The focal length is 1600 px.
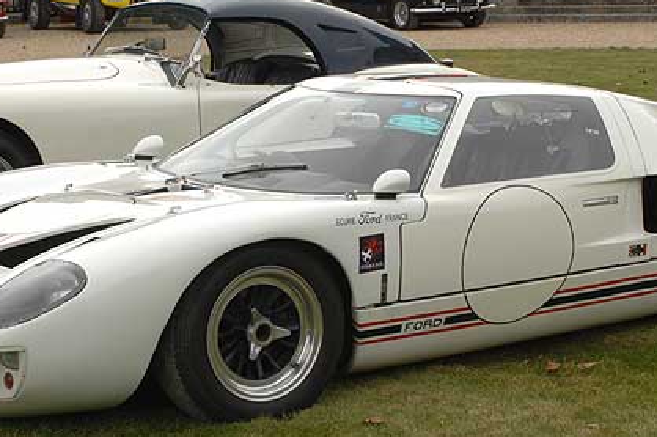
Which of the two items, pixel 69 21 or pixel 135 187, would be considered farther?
pixel 69 21

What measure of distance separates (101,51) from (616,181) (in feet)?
14.5

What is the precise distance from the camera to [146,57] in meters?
9.49

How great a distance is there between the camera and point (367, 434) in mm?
5363

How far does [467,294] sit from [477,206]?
1.10 feet

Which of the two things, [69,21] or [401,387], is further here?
[69,21]

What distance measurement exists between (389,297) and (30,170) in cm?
194

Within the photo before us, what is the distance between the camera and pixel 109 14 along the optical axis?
28.6 meters

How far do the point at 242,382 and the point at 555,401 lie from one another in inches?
45.1

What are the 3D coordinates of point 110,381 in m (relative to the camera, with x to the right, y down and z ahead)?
(-0.72, 0.54, 5.27)

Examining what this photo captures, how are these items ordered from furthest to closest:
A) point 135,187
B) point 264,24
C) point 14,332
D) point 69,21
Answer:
point 69,21
point 264,24
point 135,187
point 14,332

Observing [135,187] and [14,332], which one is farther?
[135,187]

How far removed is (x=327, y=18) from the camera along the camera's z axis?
31.2 feet

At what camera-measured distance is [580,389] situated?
5.93 m

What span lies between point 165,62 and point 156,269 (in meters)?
4.23

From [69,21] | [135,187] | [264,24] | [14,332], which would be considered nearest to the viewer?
[14,332]

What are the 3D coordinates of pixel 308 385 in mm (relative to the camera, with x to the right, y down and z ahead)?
(-69, 585, 5596)

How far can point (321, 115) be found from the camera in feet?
21.3

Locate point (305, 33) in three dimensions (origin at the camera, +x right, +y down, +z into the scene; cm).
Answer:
(-13, -108, 937)

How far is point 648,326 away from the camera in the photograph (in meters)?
6.87

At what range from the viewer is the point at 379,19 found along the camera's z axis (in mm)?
29324

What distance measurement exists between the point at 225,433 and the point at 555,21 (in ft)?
91.6

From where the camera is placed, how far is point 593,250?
6.36 metres
